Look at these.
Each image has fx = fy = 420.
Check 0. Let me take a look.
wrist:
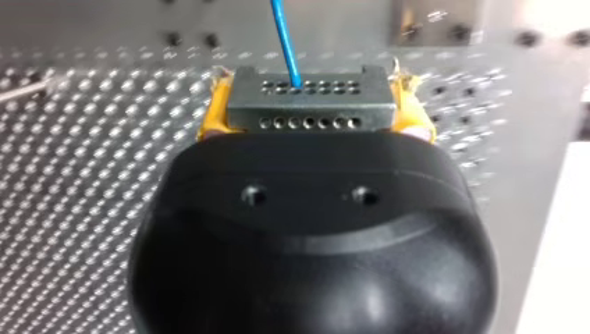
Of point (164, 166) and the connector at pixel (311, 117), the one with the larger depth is point (164, 166).
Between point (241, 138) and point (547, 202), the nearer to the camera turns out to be point (241, 138).
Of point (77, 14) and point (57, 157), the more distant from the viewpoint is point (57, 157).
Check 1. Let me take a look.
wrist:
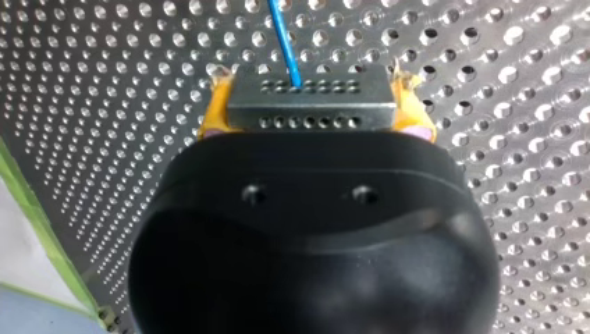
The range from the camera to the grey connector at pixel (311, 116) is 12 cm.
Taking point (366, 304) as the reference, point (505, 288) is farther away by 23 cm.
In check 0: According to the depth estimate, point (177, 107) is 34 cm from the camera.
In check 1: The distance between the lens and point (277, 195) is 7 cm.
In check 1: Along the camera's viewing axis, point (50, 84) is 36 cm out.
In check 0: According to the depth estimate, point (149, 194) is 38 cm from the camera.
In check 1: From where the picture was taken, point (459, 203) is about 8 cm away.
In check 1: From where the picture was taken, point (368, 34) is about 23 cm away.
